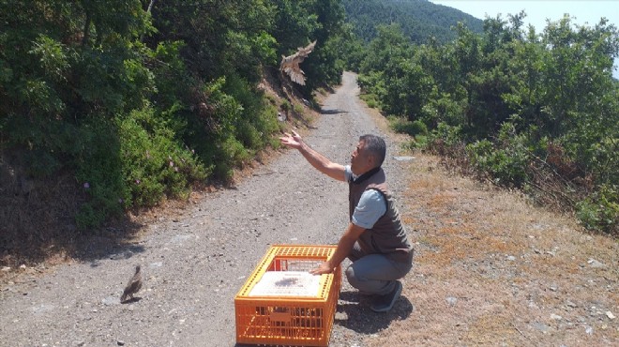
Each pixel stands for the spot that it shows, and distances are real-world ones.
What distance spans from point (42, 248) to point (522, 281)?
559 centimetres

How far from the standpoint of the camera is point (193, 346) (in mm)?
4230

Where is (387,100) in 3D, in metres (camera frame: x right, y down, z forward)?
(5.02, -4.66, 33.56)

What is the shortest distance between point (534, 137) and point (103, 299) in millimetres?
11648

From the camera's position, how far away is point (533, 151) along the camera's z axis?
1173cm

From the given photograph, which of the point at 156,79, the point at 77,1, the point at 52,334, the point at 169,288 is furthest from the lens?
the point at 156,79

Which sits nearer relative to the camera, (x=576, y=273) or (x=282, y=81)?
(x=576, y=273)

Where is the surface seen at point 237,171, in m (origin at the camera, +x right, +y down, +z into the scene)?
(-1.65, -0.05, 12.04)

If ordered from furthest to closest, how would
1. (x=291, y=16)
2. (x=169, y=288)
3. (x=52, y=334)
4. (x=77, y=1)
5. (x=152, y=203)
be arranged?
(x=291, y=16)
(x=152, y=203)
(x=77, y=1)
(x=169, y=288)
(x=52, y=334)

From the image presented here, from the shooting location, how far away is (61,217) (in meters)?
6.94

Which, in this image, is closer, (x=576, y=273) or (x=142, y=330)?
(x=142, y=330)

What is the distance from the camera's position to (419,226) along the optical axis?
7.65 metres

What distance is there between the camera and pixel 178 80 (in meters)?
10.7

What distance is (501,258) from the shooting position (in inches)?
249

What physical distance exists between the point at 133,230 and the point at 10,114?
2.21m

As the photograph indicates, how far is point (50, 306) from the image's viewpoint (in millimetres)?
5039

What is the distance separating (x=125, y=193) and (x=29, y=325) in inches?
130

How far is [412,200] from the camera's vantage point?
9406 mm

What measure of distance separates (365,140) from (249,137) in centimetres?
953

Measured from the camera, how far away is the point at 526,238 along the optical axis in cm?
705

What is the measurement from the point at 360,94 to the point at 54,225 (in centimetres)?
4091

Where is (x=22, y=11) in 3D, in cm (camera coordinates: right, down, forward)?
(-363, -205, 663)

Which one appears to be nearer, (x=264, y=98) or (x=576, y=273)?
(x=576, y=273)
